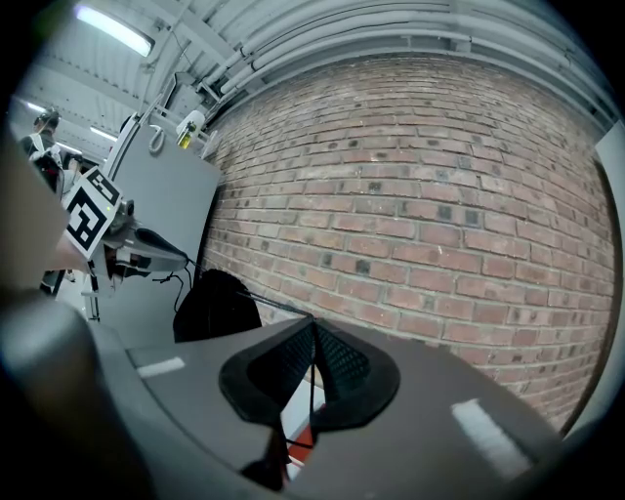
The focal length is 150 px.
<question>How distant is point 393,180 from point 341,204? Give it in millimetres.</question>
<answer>168mm or so.</answer>
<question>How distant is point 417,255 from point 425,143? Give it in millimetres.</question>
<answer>355mm or so.</answer>
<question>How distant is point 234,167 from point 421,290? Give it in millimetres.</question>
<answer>1045mm or so.</answer>
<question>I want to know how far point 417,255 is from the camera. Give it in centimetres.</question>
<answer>About 32.4cm.</answer>
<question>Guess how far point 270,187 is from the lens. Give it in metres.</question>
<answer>0.579m.</answer>
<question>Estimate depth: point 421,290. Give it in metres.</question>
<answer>The depth is 0.307m.</answer>
